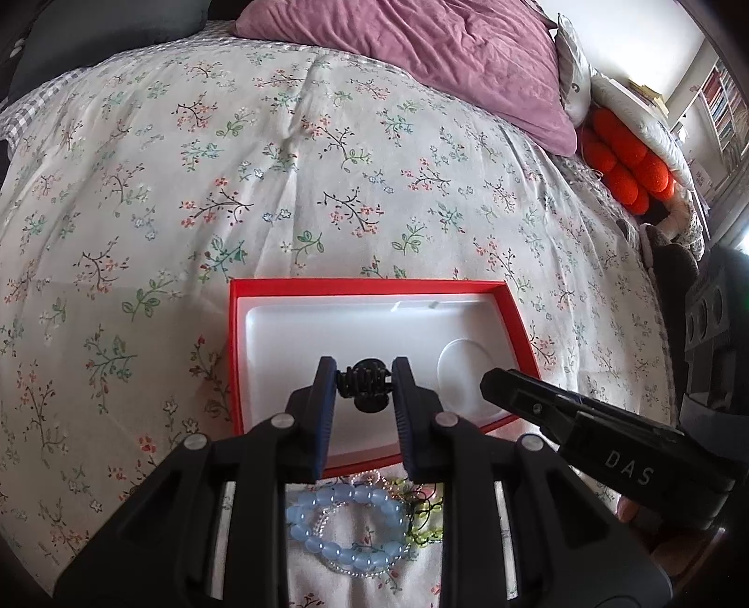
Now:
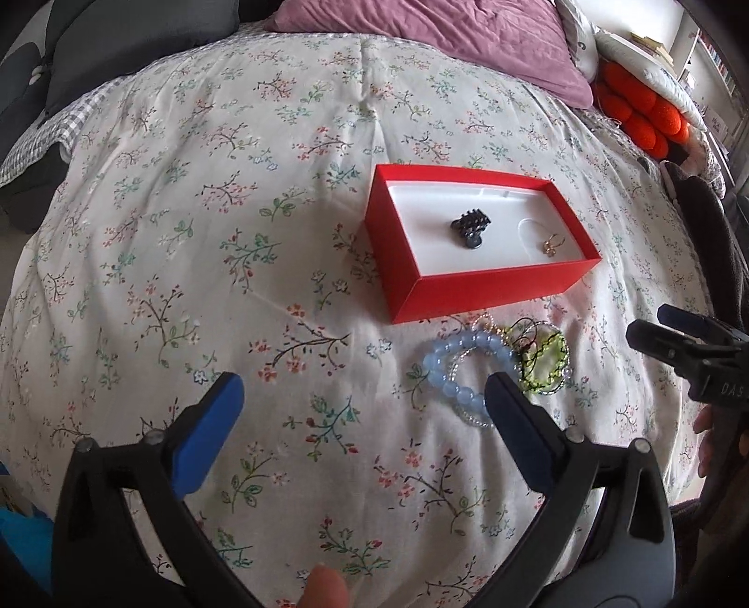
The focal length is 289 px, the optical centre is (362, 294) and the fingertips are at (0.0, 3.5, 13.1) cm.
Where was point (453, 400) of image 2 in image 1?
[317, 553]
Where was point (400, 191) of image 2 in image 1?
[266, 312]
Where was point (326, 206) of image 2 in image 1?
[191, 308]
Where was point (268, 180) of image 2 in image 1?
[142, 255]
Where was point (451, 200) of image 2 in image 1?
[347, 324]
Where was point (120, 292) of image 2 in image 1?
[12, 367]
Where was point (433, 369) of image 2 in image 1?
[296, 522]
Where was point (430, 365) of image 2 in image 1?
[293, 518]
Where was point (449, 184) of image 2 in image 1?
[346, 298]
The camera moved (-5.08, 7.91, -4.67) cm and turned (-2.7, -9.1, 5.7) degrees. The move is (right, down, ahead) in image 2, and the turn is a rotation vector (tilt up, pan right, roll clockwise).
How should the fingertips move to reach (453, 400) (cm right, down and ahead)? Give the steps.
Match in image 1: (317, 553)
Lens distortion: too large to triangulate
Estimated depth: about 17.2 cm
Right of the camera: about 5.9 cm
Down from the camera: about 6.8 cm
Offset = (right, down, depth) - fingertips = (5.9, 6.8, 17.2) - (0.0, 3.5, 13.1) = (5.9, 3.3, 4.1) cm
Between the fingers? no
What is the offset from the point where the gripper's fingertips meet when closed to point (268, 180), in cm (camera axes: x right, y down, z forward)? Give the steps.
Match in image 1: (142, 255)
Lens distortion: too large to triangulate
Estimated depth: about 22.9 cm
Right of the camera: about -8.2 cm
Down from the camera: about -10.0 cm
Offset = (right, down, depth) - fingertips = (-8.2, -10.0, 22.9) - (0.0, 3.5, 13.1) = (-8.2, -13.5, 9.8) cm
Between the fingers? no
